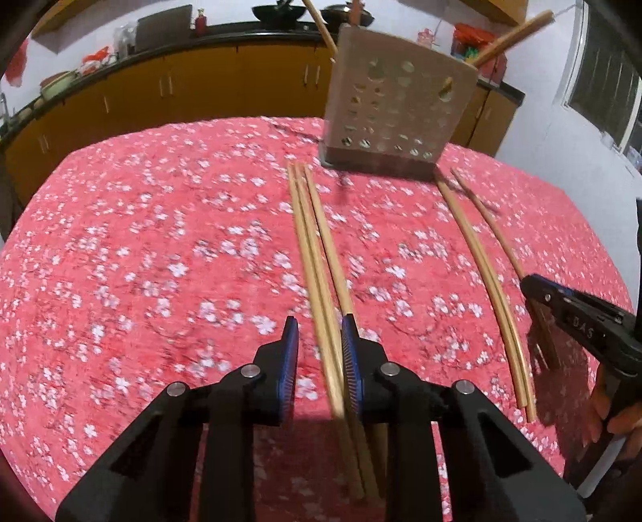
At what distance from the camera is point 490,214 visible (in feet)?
0.79

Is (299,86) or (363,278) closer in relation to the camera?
(363,278)

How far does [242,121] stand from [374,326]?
30.7cm

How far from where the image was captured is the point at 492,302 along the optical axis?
0.16 meters

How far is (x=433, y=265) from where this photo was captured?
175 mm

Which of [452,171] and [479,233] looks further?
[452,171]

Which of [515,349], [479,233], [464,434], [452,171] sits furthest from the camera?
[452,171]

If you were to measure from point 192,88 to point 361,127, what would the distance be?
48.76 inches

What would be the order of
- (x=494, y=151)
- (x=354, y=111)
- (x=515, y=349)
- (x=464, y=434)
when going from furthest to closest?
(x=494, y=151), (x=354, y=111), (x=515, y=349), (x=464, y=434)

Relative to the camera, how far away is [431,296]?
0.16 m

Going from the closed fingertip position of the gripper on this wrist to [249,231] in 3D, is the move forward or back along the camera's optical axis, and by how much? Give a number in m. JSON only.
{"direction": "forward", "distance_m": 0.042}

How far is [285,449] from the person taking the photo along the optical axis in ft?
0.30

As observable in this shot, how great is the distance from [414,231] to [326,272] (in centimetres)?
8.9

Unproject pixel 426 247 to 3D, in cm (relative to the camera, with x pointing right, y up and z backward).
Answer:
(8.5, 1.1, -18.6)

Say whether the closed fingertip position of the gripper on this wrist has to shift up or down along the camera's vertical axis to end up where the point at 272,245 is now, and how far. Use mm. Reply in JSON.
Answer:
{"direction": "up", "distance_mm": 45}

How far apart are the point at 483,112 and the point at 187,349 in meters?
1.97

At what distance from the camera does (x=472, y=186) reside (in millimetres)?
276

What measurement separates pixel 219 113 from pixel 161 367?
4.451 feet

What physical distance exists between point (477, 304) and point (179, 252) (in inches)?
8.67

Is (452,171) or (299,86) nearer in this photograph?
(452,171)

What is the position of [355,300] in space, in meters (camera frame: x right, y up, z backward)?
(0.022, -0.024, -0.149)

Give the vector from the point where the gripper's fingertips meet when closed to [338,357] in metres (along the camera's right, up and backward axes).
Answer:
(0.010, -0.016, 0.007)

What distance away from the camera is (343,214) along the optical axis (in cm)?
19.6

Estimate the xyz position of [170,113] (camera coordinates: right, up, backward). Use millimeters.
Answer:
(-803, 792, -974)

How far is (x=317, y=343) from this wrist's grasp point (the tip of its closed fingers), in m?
0.01

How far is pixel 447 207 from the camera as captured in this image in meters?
0.23

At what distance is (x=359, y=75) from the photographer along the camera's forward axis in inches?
6.31
